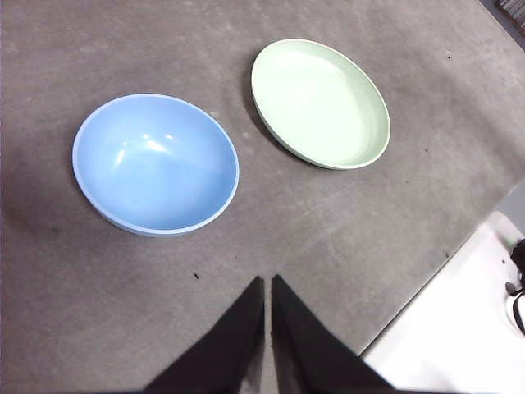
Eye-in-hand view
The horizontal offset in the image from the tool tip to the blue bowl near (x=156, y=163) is 11.1 cm to the left.
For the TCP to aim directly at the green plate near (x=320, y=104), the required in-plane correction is 6.9 cm to the right and 1.2 cm up.
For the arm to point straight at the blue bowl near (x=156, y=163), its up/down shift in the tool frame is 2.6 cm down.
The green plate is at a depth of 50.4 cm.
